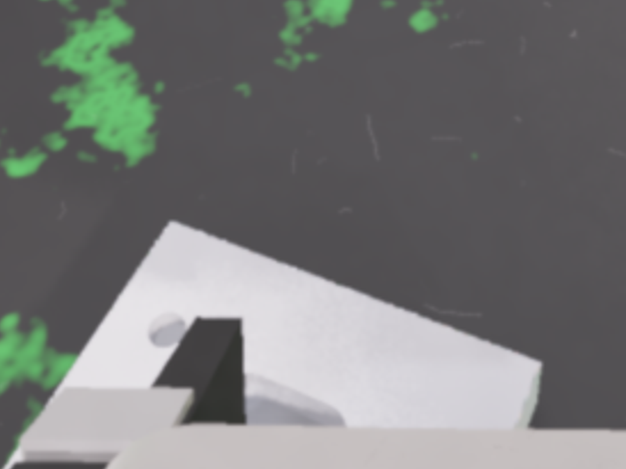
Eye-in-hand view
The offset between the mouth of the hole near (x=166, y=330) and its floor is 6 millimetres.
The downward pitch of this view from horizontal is 58°.
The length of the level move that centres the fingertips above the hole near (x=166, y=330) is 76 millimetres.
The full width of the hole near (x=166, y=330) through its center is 9 millimetres.
